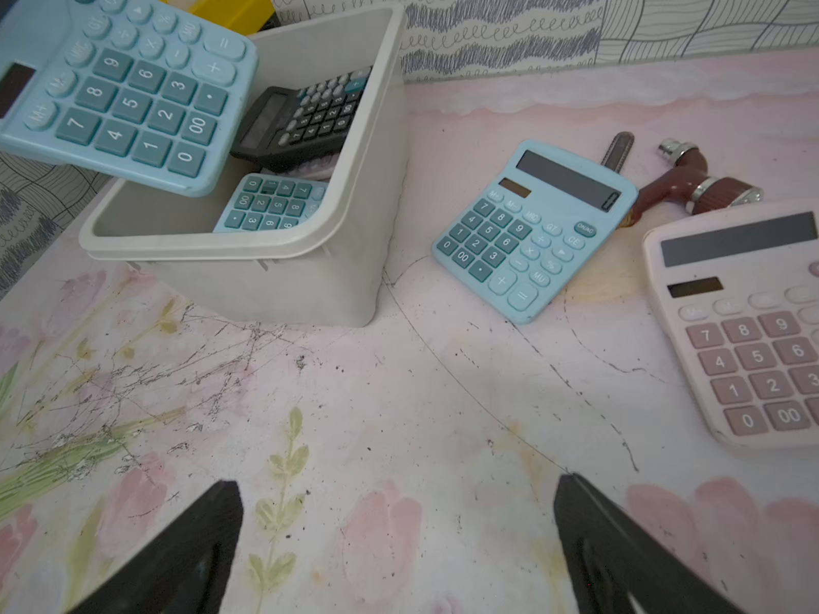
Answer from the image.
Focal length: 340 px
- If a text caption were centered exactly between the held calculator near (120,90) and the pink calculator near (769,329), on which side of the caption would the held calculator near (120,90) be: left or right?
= left
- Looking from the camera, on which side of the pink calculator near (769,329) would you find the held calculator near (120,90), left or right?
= left
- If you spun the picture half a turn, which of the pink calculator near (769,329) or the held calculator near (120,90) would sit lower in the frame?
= the held calculator
